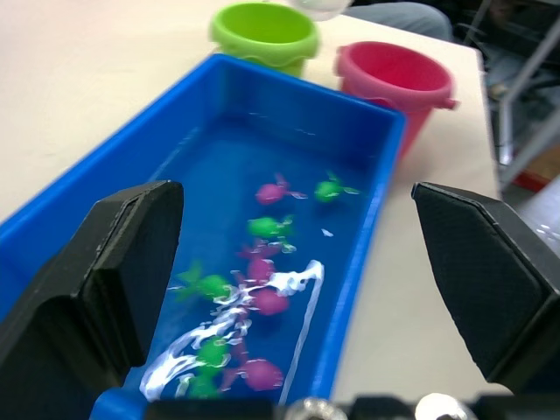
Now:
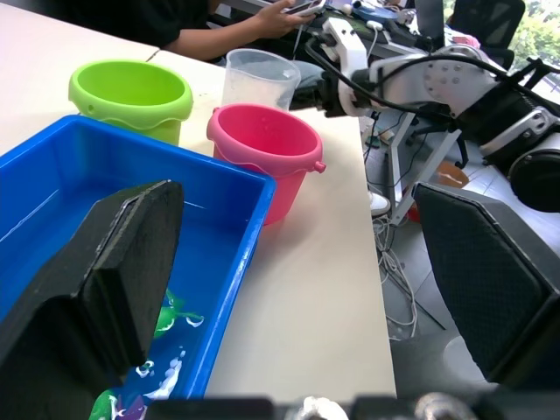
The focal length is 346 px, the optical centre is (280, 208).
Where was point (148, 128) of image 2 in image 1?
[282, 64]
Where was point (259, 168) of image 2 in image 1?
[390, 103]
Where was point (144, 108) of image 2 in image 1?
[279, 46]
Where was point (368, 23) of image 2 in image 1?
out of view
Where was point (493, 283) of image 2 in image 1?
on the gripper
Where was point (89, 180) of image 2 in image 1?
[226, 116]
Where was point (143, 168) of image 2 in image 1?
[276, 104]
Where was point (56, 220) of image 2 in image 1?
[202, 148]
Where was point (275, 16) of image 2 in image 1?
out of view
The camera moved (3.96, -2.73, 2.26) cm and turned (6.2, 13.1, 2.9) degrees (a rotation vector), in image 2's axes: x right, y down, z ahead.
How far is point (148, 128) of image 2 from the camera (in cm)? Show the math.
Same point in image 1: (282, 64)
Lens distortion: small
With the camera's turn undone = (282, 64) rotated by (-6.2, -13.1, -2.9) degrees = (197, 105)
Shift in x = 197 - 148 = 49 px
Pixels from centre = 197 - 280 = -83 px
Depth = (focal length * move right - pixels from centre * move ahead) / shift = (346 * 3.96 - (-83) * 2.26) / 49 = (1370.16 - (-187.58)) / 49 = 1557.74 / 49 = 31.8 cm
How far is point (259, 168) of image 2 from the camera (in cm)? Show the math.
Same point in image 1: (390, 103)
Lens distortion: small
With the camera's turn undone = (390, 103) rotated by (-6.2, -13.1, -2.9) degrees = (302, 143)
Shift in x = 302 - 259 = 43 px
Pixels from centre = 302 - 280 = 22 px
Depth = (focal length * move right - pixels from centre * move ahead) / shift = (346 * 3.96 - 22 * 2.26) / 43 = (1370.16 - 49.72) / 43 = 1320.44 / 43 = 30.7 cm
